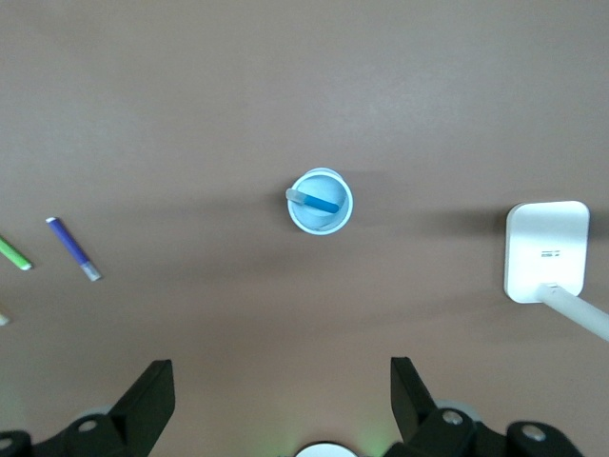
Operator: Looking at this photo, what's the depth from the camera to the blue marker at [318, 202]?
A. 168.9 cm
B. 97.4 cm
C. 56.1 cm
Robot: C
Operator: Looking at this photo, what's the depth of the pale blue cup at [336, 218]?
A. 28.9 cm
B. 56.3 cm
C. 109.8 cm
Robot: B
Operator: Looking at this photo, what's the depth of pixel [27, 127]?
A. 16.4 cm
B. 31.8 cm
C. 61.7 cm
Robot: C
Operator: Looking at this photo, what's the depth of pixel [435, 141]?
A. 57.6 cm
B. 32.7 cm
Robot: A
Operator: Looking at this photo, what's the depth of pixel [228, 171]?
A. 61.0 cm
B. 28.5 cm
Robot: A
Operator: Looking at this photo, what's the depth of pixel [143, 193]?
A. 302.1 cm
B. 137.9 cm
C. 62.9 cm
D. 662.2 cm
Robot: C
